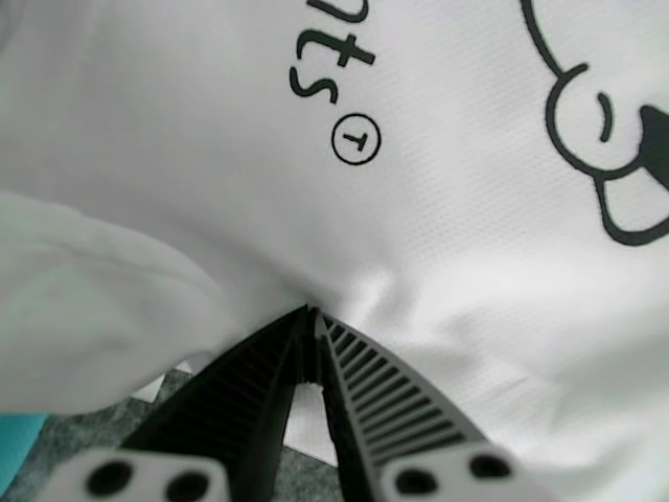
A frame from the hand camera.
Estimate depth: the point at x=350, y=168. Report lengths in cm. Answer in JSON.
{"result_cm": 13.6}
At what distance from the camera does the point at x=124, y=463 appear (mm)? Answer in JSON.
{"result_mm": 83}
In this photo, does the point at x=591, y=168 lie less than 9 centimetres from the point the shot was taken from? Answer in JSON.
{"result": false}
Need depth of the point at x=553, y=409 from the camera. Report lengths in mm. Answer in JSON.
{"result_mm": 158}
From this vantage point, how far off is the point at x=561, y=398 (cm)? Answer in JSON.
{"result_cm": 15.7}
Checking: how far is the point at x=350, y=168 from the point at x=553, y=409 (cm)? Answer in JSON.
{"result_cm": 10.4}
